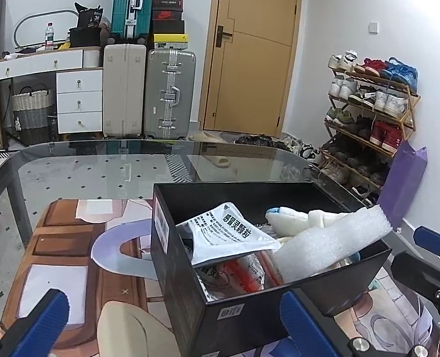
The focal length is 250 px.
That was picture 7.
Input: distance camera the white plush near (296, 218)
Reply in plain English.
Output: The white plush near (296, 218) appears at a camera distance of 21.6 centimetres.
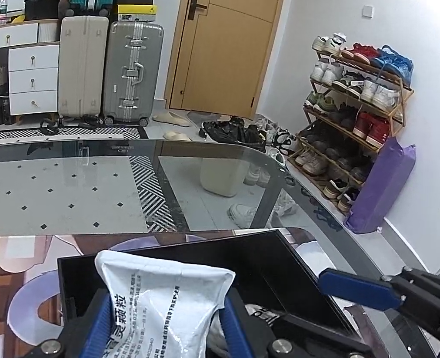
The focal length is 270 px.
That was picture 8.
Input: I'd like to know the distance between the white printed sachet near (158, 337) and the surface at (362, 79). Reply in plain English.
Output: A straight line from the white printed sachet near (158, 337) to the surface at (362, 79) would be 169.2 centimetres long.
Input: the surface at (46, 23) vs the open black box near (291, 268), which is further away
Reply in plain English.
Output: Comparing the open black box near (291, 268) and the surface at (46, 23), the more distant object is the surface at (46, 23).
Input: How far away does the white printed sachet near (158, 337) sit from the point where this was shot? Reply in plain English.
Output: The z-distance from the camera to the white printed sachet near (158, 337) is 10.0 centimetres.
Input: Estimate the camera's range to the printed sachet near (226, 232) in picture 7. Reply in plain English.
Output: Along the camera's viewing axis, the printed sachet near (226, 232) in picture 7 is 18.6 centimetres out.
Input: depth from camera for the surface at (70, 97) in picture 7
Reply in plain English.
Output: The camera is separated from the surface at (70, 97) in picture 7 by 152.5 centimetres.
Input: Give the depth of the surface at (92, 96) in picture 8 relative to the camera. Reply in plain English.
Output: The surface at (92, 96) in picture 8 appears at a camera distance of 157.3 centimetres.
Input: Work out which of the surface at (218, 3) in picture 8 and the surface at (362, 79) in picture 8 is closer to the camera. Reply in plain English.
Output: Depth-wise, of the surface at (218, 3) in picture 8 and the surface at (362, 79) in picture 8, the nearer is the surface at (362, 79) in picture 8.
